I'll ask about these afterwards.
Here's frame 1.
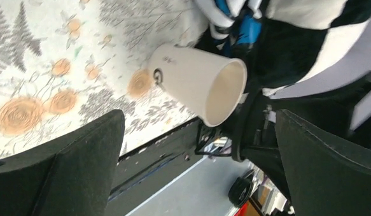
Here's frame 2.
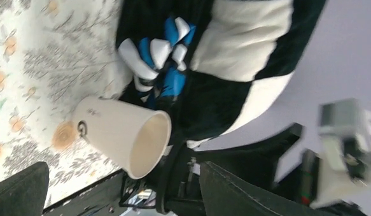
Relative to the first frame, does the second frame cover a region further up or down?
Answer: up
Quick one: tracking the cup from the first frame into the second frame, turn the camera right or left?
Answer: left
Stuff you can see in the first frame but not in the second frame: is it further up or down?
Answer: down
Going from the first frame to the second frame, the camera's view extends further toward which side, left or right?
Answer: right
